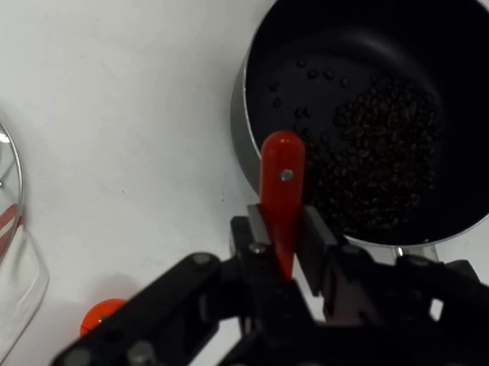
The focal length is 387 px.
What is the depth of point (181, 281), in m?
0.111
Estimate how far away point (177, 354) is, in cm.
10.4
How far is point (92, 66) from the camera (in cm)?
40.5
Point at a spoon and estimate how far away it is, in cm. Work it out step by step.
Position in the image: (281, 164)
Edges: (259, 203), (302, 204)
Size in the image = sqrt((302 - 259)^2 + (204 - 203)^2) = 43 px
Real size ≈ 1.8 cm
Depth = focal length * real size / size in the image = 387 * 1.8 / 43 = 16.2 cm
